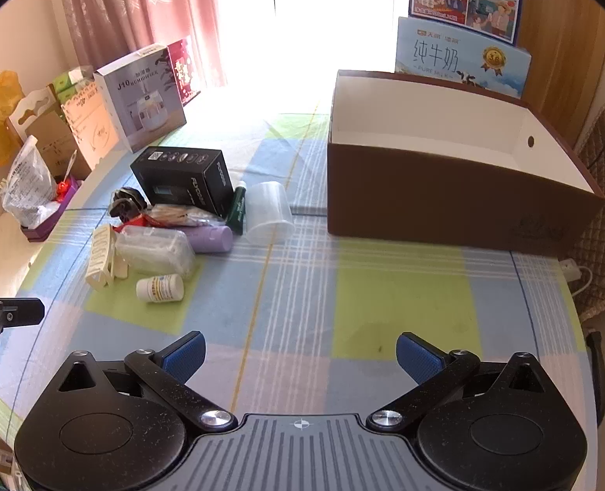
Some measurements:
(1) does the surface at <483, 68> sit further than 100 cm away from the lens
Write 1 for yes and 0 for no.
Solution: 0
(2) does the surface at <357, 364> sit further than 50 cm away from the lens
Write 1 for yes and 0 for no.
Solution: 0
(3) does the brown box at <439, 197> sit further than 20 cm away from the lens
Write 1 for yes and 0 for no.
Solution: 1
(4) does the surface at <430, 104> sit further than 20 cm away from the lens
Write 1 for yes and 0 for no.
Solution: 1
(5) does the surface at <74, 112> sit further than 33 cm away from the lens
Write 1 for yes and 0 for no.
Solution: 1
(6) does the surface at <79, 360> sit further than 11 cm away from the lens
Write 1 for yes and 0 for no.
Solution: 0
